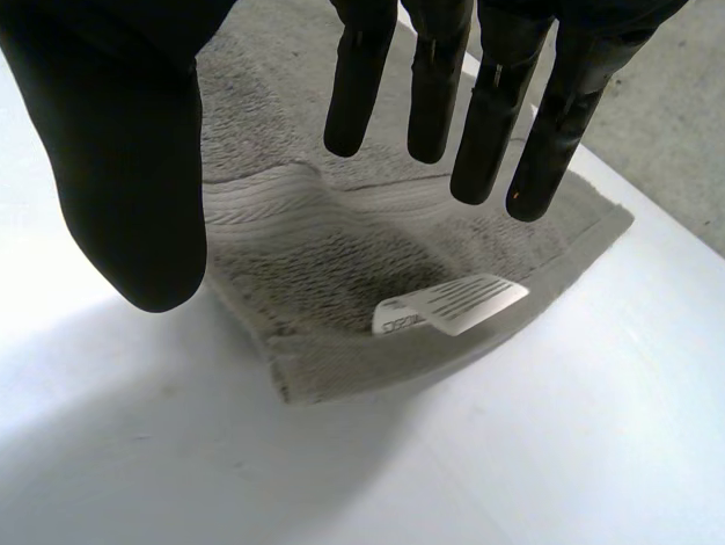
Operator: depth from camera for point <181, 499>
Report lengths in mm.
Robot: It's 109 mm away.
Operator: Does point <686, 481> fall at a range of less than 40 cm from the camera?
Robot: yes
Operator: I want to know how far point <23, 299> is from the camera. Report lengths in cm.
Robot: About 12.0 cm from the camera.
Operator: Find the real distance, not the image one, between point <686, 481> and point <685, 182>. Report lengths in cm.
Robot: Approximately 45.3 cm.
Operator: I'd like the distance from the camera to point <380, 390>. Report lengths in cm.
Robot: Depth: 15.5 cm.
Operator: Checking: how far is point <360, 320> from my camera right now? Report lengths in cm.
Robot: Estimated at 17.7 cm.
